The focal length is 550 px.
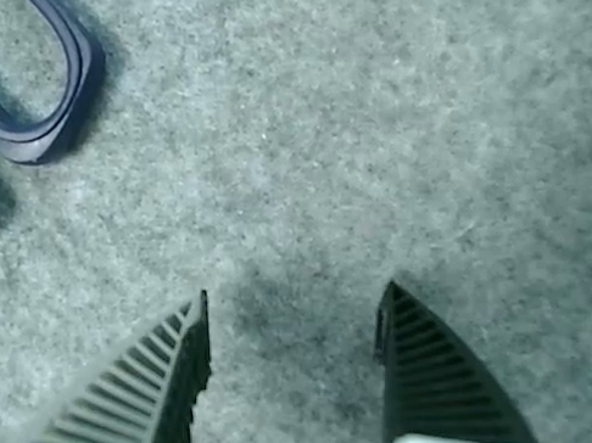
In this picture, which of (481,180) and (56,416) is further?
(481,180)

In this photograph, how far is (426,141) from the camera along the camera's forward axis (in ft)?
0.389

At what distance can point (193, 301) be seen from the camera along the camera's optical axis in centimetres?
11.2

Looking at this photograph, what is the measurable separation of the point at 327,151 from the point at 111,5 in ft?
0.189

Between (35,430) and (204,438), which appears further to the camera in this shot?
(204,438)

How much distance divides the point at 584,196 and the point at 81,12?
0.378 feet

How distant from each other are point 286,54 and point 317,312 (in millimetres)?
57

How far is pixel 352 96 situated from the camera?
118 mm

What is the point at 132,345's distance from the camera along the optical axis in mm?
100

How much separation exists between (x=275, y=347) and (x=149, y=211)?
42 millimetres

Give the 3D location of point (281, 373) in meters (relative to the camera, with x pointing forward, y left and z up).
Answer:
(0.125, 0.003, -0.035)

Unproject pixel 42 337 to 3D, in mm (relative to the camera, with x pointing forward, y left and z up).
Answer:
(129, 61, -28)

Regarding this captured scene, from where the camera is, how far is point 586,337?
0.120 m

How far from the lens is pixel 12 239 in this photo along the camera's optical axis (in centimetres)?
12.7

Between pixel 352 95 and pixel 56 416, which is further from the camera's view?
pixel 352 95

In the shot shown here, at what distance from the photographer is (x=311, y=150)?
120mm

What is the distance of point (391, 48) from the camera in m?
0.117

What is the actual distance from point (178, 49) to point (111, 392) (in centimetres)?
7.3

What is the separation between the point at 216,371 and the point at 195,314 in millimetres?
25

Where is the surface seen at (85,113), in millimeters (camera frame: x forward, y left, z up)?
(119, 46, 24)

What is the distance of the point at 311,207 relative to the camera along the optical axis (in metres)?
0.121
